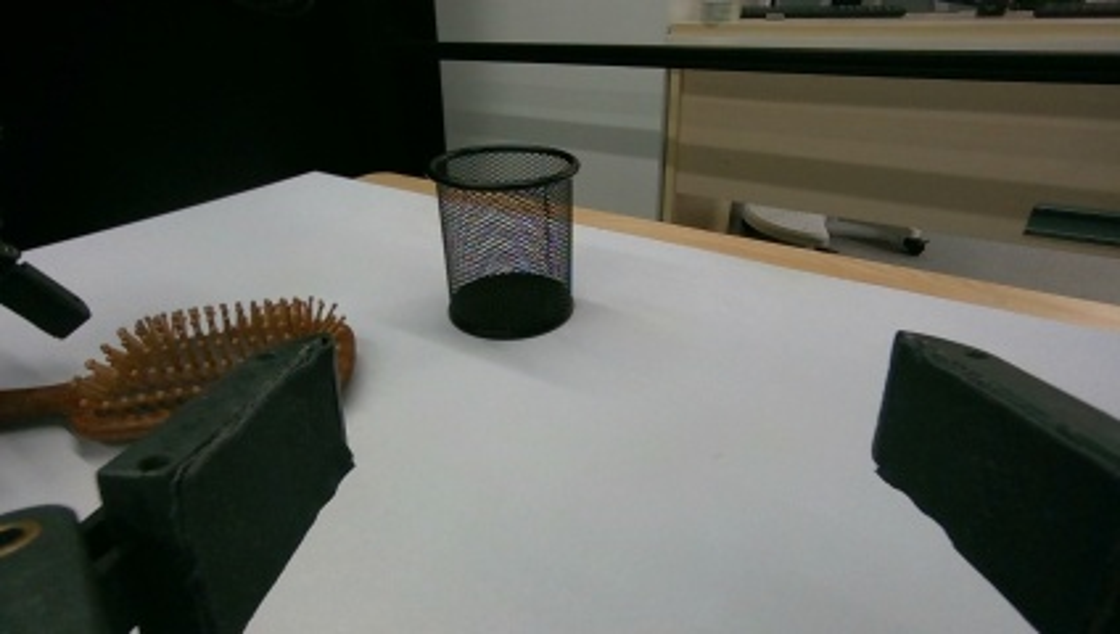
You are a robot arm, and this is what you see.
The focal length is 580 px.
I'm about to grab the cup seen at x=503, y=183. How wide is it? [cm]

Roughly 7.4 cm

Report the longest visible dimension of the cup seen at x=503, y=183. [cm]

Roughly 12.5 cm

